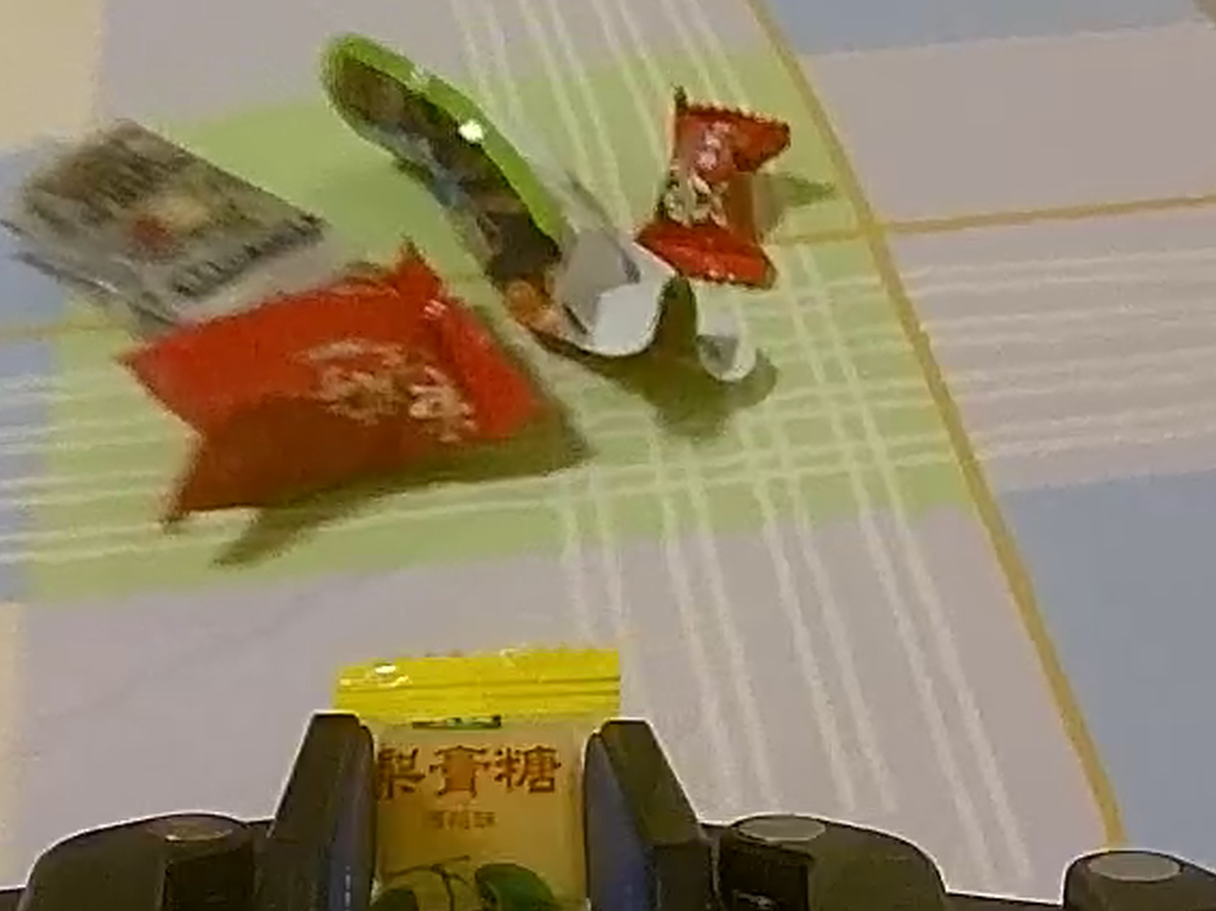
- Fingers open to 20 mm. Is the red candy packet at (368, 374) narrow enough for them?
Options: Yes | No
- No
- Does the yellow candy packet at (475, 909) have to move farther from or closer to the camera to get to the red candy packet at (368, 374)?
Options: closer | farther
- farther
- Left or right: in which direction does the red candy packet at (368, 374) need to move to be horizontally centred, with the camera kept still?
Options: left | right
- right
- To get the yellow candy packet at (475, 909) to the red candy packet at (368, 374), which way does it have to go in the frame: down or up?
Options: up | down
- up
